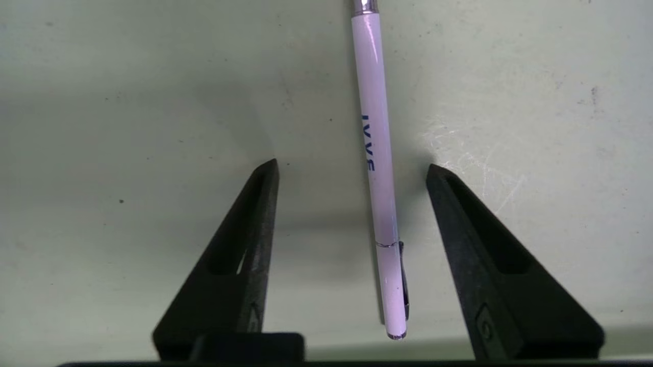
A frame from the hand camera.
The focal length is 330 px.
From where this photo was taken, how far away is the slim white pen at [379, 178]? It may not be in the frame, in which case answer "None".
11.4cm

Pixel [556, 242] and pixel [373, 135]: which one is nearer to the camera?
pixel [373, 135]

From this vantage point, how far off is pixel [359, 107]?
11.2cm

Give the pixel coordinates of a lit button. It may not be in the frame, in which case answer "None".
None

